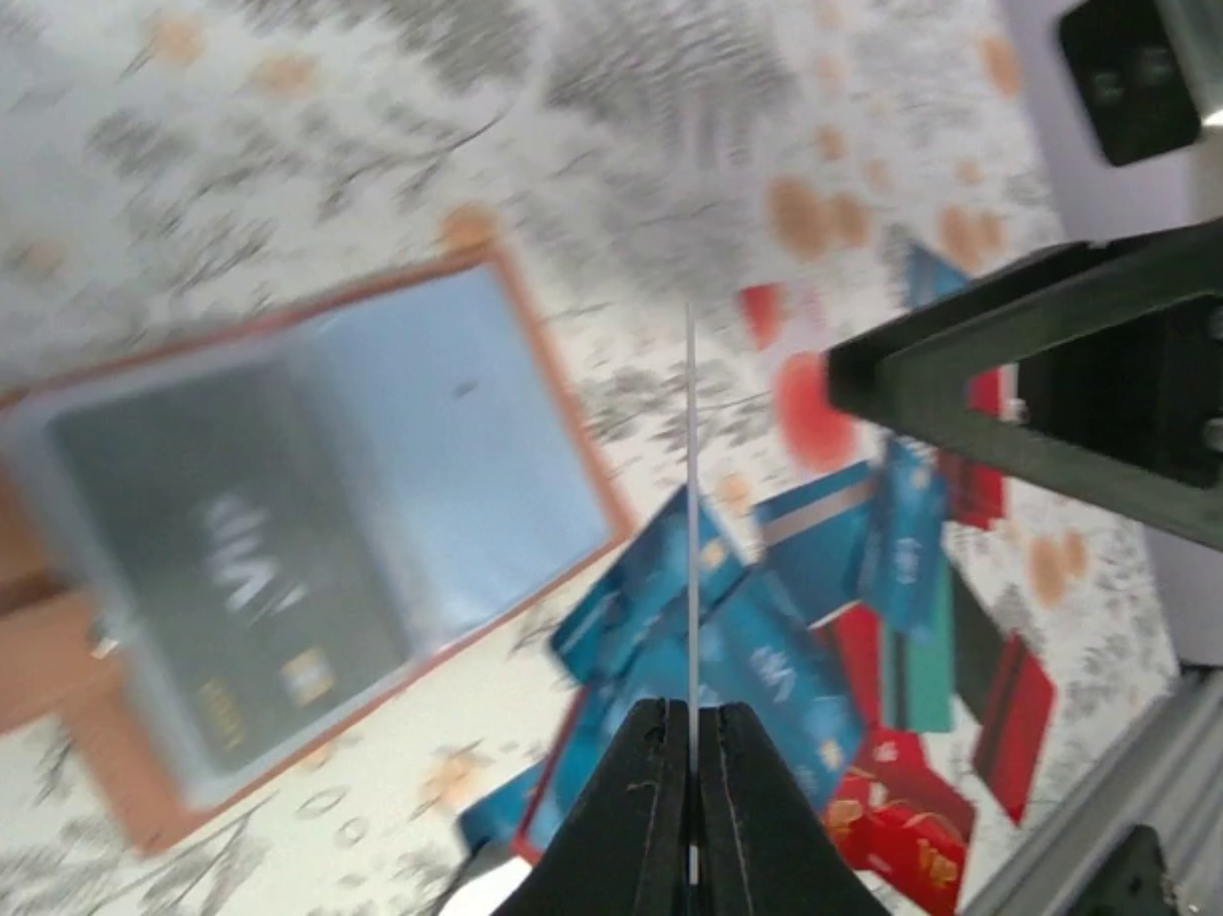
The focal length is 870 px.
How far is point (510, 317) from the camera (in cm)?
27.1
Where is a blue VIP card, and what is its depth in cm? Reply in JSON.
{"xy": [813, 518], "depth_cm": 35.9}
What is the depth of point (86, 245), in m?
0.20
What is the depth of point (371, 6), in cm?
26.8
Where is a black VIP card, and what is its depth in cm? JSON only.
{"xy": [198, 457], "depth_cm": 19.6}
